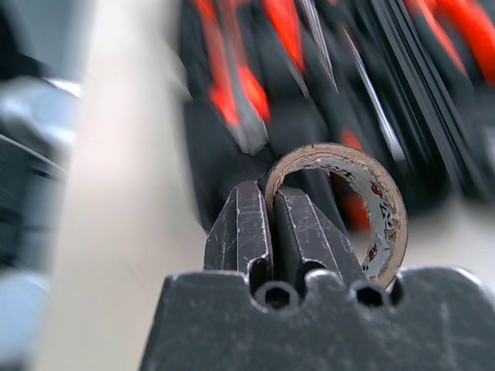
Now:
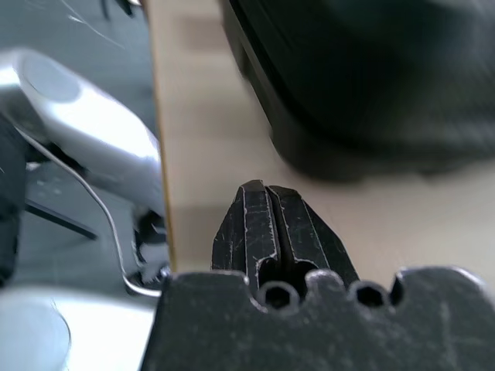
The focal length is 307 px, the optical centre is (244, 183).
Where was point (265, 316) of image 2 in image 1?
on the gripper
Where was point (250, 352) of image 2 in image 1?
on the gripper
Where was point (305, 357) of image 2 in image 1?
on the gripper
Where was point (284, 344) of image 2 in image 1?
on the gripper
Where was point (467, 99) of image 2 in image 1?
hidden
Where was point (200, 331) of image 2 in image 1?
on the gripper
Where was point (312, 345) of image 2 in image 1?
on the gripper
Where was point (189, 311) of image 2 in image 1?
on the gripper
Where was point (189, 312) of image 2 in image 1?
on the gripper
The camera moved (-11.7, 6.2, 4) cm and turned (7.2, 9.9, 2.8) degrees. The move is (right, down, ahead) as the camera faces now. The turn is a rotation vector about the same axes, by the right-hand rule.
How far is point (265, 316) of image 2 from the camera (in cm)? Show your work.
Match in image 1: it moves with the camera, so can't triangulate
Depth: about 4.8 cm
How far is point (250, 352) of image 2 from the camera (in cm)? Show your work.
Match in image 1: it moves with the camera, so can't triangulate
Depth: about 4.3 cm
